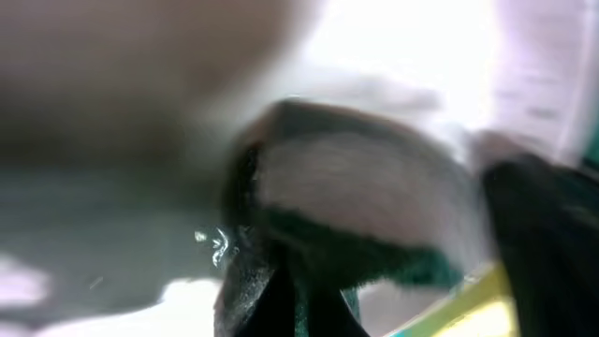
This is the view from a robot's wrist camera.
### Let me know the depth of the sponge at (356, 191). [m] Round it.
0.08 meters.

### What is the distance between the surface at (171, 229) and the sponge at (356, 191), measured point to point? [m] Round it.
0.05 meters.

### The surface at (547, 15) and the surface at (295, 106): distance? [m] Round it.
0.05 meters.

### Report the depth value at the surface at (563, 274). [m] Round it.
0.07 meters.

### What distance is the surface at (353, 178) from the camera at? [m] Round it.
0.08 meters.

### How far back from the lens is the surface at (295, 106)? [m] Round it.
0.06 meters.

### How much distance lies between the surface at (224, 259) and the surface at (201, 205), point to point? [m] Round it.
0.02 meters.

